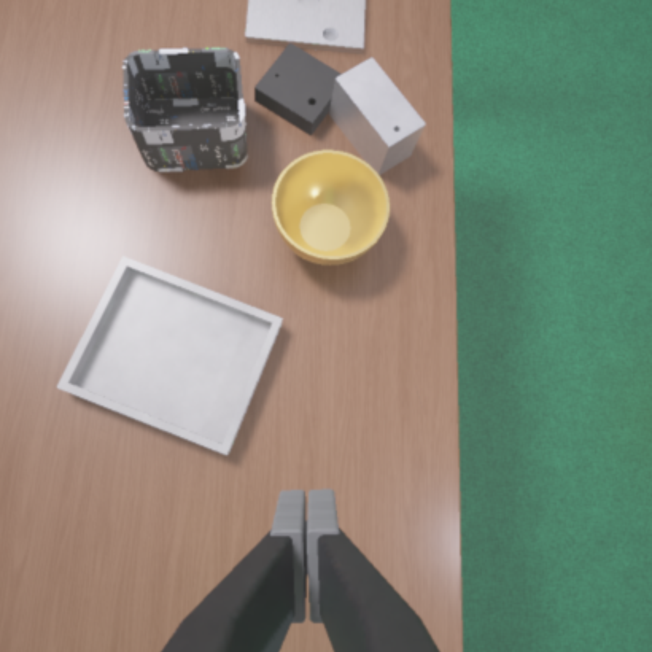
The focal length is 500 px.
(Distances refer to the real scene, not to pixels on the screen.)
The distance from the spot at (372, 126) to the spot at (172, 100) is 24.0 centimeters.
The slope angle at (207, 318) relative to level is 0°.
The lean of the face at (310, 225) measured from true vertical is 90°.
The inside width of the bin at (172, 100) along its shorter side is 8.5 centimeters.
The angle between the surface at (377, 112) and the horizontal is 0°.
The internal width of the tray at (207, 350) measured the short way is 13.2 centimeters.
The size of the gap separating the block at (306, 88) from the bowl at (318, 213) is 6.1 centimeters.
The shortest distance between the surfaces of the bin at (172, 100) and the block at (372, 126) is 10.1 centimeters.
